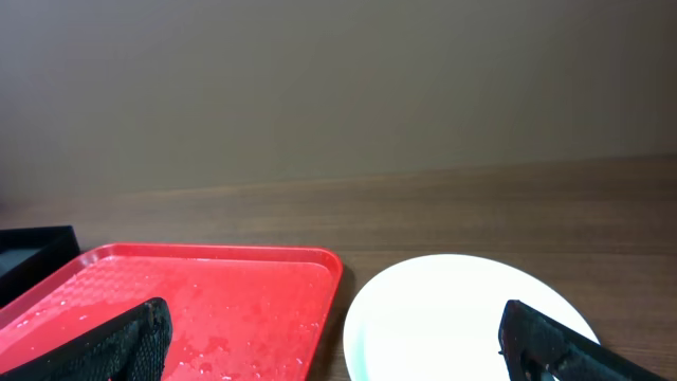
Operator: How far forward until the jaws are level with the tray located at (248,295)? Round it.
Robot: ~23 cm
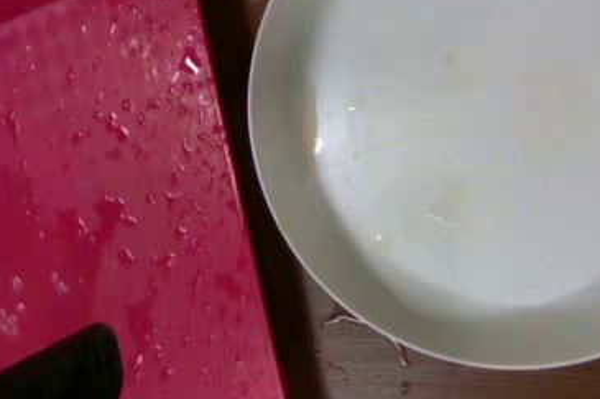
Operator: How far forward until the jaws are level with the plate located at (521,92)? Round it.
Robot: ~13 cm
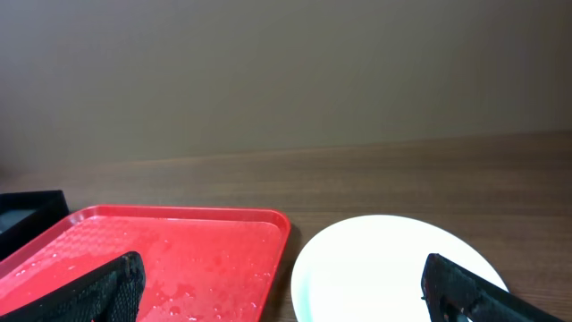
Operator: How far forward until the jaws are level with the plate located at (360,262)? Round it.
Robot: ~17 cm
